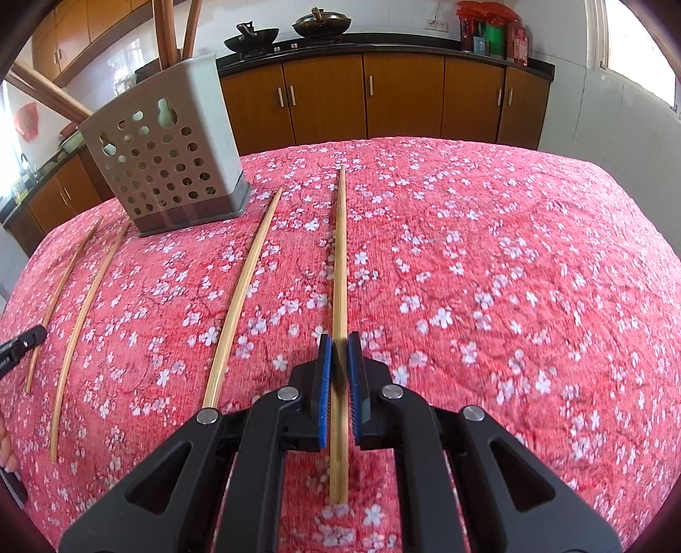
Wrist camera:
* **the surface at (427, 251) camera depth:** 17 cm
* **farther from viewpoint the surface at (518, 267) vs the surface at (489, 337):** the surface at (518, 267)
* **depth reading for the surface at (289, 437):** 6 cm
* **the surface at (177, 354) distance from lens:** 13 cm
